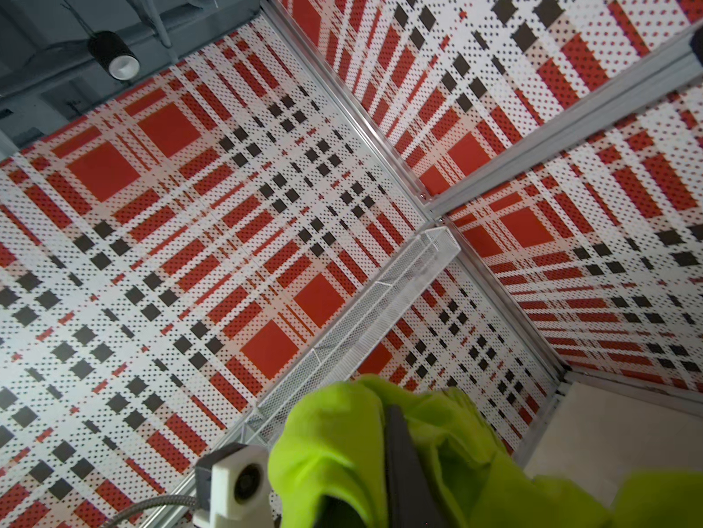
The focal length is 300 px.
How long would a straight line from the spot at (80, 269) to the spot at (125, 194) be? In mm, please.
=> 122 mm
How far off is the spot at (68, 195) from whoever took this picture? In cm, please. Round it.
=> 50 cm
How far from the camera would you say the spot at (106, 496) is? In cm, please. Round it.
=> 47 cm
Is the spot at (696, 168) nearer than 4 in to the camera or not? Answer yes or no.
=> no
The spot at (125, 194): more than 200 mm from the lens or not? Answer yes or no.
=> yes
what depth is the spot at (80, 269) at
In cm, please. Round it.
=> 49 cm
